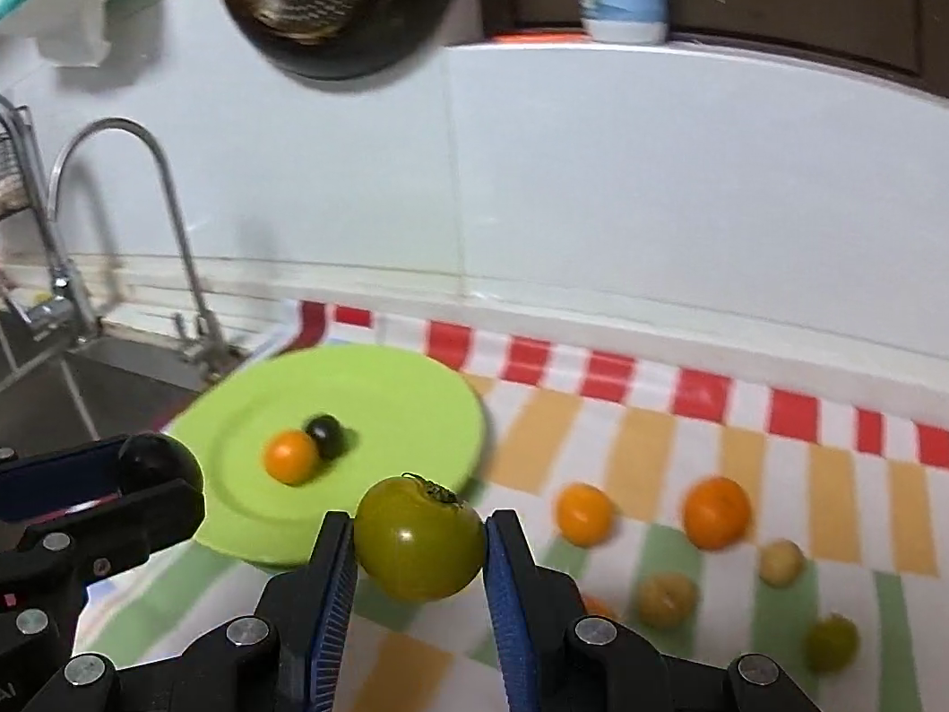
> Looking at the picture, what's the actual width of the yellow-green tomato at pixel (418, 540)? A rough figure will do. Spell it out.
Three centimetres
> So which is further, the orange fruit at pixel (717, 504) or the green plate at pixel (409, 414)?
The green plate
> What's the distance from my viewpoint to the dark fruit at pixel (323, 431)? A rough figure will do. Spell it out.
Thirty-five centimetres
